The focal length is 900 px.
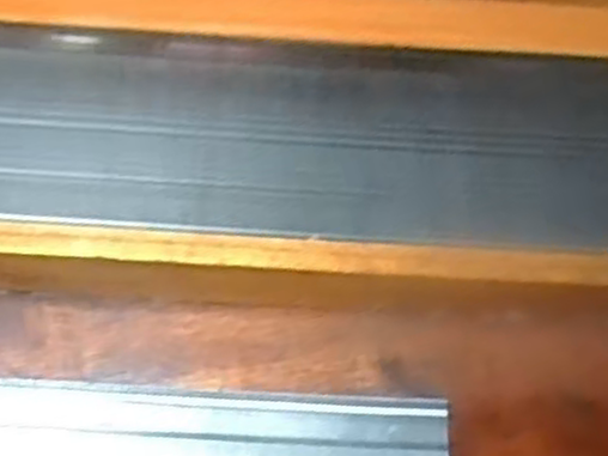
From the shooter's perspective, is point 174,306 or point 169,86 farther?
point 169,86

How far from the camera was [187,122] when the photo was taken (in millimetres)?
403

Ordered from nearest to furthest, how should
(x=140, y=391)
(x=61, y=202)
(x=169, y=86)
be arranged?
(x=140, y=391), (x=61, y=202), (x=169, y=86)

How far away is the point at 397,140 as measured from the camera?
1.340ft

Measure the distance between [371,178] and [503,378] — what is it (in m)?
0.12

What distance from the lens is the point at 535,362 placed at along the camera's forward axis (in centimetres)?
31.8

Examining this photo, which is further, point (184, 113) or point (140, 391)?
point (184, 113)

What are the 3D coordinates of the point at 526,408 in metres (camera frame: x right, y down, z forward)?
(0.075, 0.062, 0.309)

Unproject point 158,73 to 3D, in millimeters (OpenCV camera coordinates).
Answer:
(-67, -70, 416)

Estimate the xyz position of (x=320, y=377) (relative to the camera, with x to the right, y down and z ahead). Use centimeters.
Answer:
(0.5, 5.2, 31.0)

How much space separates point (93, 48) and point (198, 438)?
213mm

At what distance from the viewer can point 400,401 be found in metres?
0.31

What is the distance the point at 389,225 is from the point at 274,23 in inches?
5.03

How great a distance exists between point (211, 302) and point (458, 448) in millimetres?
100

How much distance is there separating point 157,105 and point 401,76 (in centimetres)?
11.5

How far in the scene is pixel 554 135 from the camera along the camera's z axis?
1.387 ft

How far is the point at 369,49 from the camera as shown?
44.3cm

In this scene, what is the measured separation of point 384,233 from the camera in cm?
37.8

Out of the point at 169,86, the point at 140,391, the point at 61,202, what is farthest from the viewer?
the point at 169,86

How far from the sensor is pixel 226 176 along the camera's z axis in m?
0.39

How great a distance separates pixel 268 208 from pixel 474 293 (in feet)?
0.32

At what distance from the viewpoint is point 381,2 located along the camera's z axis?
0.45 meters
